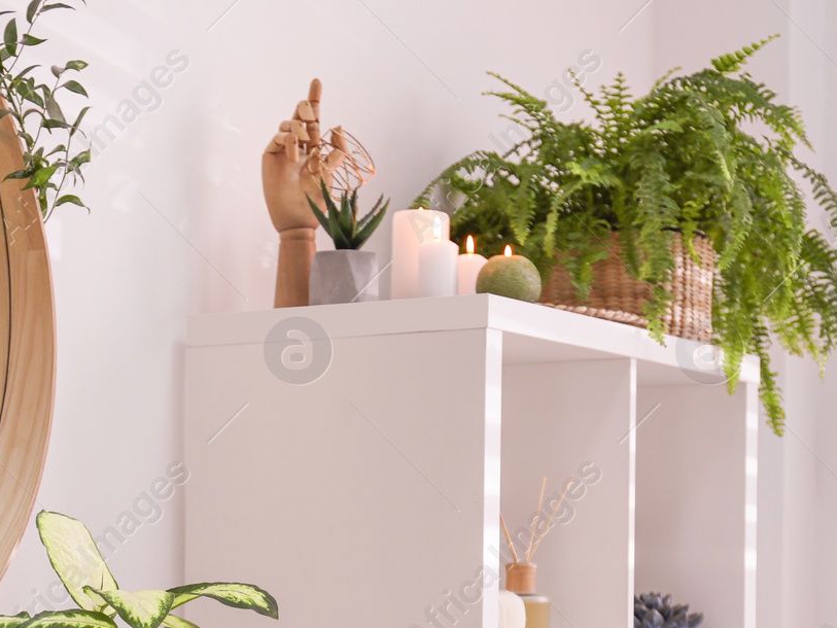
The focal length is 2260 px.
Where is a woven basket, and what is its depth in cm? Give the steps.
Pixel: (636, 291)
Edge pixels: (539, 297), (715, 287)
Apparent size = sqrt((715 - 539)^2 + (297 - 287)^2) = 176 px
Actual size ≈ 23.1 cm
Distance = focal length * actual size / apparent size = 2260 * 23.1 / 176 = 296.6 cm
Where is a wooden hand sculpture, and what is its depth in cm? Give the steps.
Pixel: (298, 192)
Edge pixels: (287, 305), (312, 81)
Apparent size = sqrt((312 - 287)^2 + (305 - 81)^2) = 225 px
Actual size ≈ 28.5 cm
Distance = focal length * actual size / apparent size = 2260 * 28.5 / 225 = 286.3 cm
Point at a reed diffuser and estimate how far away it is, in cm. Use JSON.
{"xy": [526, 567], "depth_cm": 291.5}
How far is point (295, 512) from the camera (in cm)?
275.5
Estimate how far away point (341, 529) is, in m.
2.72
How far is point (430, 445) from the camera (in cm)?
265.0
